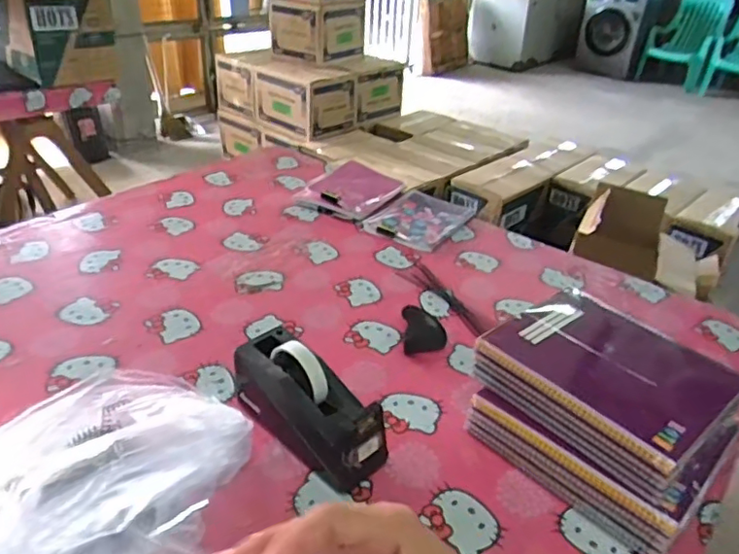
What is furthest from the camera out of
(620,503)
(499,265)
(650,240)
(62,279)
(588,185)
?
(588,185)

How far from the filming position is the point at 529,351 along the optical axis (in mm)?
734

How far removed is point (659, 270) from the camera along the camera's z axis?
1958 millimetres

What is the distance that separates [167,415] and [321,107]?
2.35 m

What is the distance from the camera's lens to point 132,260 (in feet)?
3.44

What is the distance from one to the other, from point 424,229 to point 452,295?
0.23 m

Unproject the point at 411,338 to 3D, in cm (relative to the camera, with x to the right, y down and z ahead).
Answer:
(6.2, 9.2, 88.5)

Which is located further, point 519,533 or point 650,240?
point 650,240

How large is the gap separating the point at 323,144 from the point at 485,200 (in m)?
0.82

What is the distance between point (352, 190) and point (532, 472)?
29.72 inches

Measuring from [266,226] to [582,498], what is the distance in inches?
30.43

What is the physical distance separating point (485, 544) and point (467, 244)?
664mm

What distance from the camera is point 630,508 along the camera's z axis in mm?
612

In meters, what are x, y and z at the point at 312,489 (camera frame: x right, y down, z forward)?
(-0.064, 0.239, 0.665)

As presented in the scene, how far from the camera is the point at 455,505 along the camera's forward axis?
0.66m

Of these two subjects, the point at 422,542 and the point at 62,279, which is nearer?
the point at 422,542

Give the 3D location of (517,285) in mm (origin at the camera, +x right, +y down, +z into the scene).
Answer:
(264, 15, 1055)

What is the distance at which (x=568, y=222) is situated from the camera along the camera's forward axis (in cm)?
251.8

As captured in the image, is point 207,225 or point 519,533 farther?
point 207,225

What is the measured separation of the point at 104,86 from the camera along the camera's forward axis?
2019 mm

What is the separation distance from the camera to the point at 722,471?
726mm

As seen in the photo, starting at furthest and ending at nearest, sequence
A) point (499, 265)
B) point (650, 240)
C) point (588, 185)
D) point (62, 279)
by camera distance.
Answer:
1. point (588, 185)
2. point (650, 240)
3. point (499, 265)
4. point (62, 279)

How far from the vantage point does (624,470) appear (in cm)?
61.3
